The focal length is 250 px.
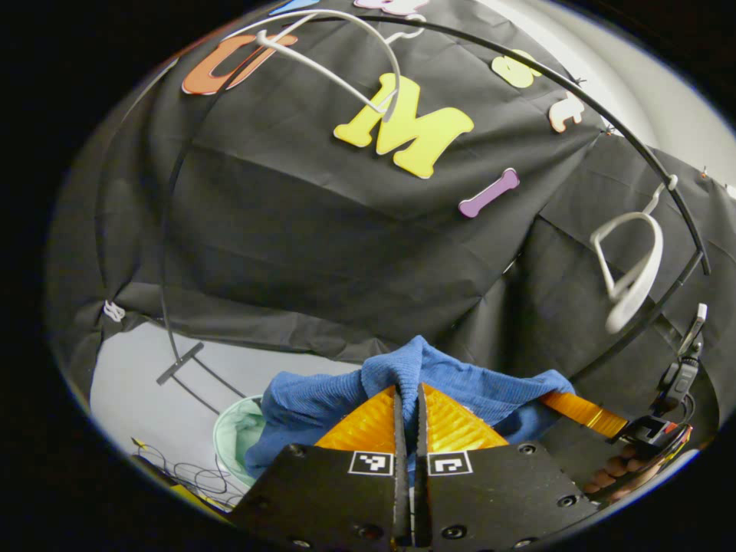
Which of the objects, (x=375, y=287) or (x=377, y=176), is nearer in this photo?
(x=377, y=176)

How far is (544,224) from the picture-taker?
32.32 inches

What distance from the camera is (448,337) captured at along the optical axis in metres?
1.142

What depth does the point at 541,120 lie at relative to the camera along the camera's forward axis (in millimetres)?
549

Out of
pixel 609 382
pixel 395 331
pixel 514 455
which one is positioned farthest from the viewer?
pixel 395 331

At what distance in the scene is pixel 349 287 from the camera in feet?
3.170

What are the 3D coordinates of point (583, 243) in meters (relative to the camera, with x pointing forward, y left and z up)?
(0.623, -0.765, 0.144)

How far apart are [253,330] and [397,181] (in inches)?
36.96

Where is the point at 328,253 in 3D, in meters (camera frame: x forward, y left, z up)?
(0.831, 0.137, 0.087)

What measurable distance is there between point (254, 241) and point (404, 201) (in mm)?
511

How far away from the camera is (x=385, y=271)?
3.047 feet

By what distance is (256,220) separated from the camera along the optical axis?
697 millimetres

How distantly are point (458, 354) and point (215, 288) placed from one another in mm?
1098

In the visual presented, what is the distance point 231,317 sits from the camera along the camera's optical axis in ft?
3.217

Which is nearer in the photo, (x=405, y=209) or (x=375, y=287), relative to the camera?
(x=405, y=209)

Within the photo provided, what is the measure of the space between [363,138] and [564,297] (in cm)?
94.2

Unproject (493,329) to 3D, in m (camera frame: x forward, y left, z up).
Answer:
(0.969, -0.554, -0.274)

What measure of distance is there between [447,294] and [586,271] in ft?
2.028

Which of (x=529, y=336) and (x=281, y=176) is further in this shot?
(x=529, y=336)

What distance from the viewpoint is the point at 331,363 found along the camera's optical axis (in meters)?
1.195

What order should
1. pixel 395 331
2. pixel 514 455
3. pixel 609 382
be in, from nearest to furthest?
pixel 514 455, pixel 609 382, pixel 395 331

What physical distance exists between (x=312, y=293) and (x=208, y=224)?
1.641 feet

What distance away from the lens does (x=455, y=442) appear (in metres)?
0.068
